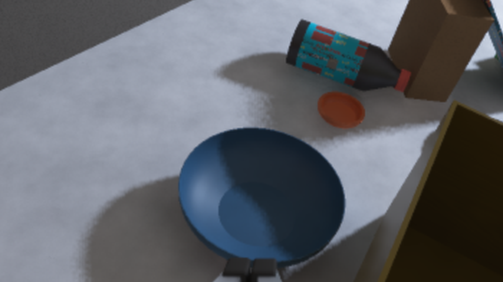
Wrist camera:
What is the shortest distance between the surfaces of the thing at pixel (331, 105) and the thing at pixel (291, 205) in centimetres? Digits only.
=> 9
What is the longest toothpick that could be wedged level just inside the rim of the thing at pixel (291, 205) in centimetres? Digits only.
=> 17
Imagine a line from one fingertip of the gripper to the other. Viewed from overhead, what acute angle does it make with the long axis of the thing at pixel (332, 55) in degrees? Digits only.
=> 18
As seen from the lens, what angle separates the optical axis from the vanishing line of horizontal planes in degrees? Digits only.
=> 45
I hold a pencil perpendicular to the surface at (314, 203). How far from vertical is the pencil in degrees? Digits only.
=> 31
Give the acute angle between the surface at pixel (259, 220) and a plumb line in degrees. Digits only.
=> 90
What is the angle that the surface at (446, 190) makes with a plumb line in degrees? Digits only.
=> 0
